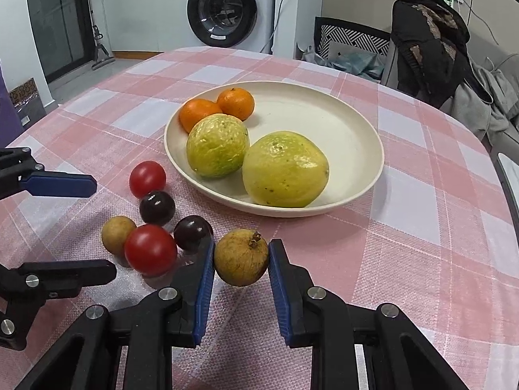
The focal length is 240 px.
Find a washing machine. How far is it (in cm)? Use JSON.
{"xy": [225, 12], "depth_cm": 131.1}
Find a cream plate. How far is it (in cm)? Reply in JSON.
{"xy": [356, 120], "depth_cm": 22.9}
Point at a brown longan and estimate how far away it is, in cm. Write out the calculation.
Pixel: (240, 257)
Edges: (241, 228), (241, 287)
Span in the image = 287 - 228 = 59 px
Real span ≈ 2.8 cm
Depth = focal length * real span / span in the image = 240 * 2.8 / 59 = 11.4 cm
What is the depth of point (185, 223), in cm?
14.3
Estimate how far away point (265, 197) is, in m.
0.15
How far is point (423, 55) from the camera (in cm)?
59.5
